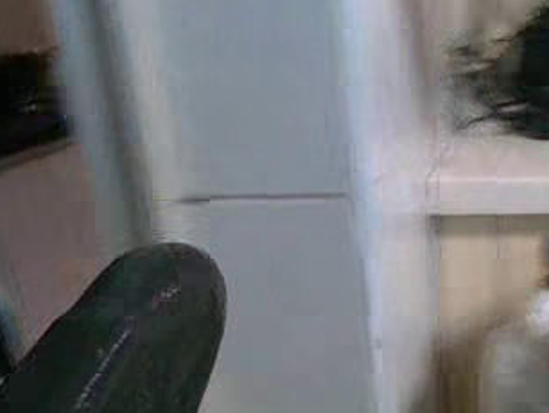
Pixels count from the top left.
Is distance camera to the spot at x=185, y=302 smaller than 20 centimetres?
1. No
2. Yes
2. Yes
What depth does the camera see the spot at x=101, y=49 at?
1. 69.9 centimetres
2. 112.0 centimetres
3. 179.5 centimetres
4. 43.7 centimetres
4. 43.7 centimetres
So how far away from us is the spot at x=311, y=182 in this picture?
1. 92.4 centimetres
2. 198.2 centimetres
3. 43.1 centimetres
3. 43.1 centimetres
